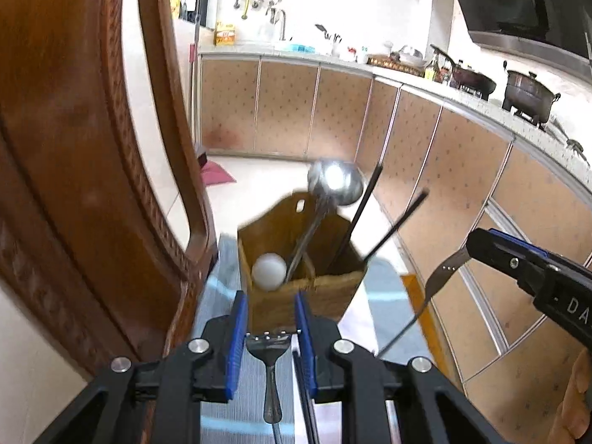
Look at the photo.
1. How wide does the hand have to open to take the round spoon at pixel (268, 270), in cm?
Around 3.5 cm.
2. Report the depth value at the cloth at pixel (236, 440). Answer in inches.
Around 9.2 in.
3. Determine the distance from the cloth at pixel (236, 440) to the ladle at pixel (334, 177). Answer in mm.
Around 327 mm.
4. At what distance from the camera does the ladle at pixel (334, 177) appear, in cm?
Around 27.3 cm.
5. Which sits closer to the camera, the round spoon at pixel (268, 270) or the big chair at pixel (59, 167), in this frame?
The big chair.
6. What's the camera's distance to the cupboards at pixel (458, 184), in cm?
Around 73.8 cm.
